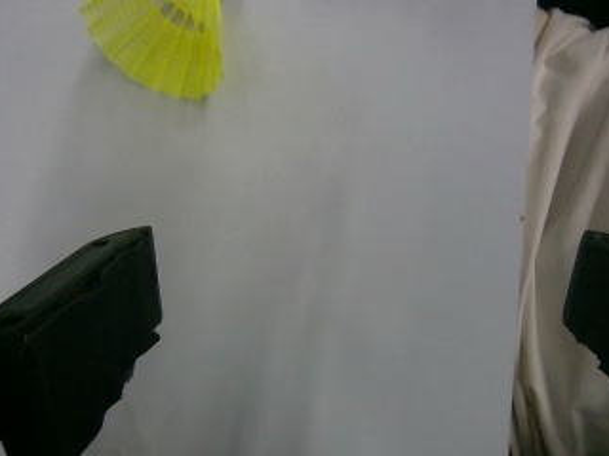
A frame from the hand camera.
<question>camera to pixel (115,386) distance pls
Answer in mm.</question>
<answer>76 mm</answer>
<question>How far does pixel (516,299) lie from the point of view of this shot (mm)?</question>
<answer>218 mm</answer>
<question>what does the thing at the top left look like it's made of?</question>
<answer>thin plastic mesh</answer>
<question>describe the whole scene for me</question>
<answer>A smooth white surface fills most of the view, with a bright yellow shuttlecock partly cut off at the top left. Cream fabric lies in folds down the right side. Dark, worn gripper fingers come in from the left and right edges, with nothing held between them.</answer>
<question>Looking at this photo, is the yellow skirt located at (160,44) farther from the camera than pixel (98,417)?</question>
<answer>yes</answer>
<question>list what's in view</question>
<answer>yellow shuttlecock, white flat surface, cream cloth, two dark gripper fingers</answer>
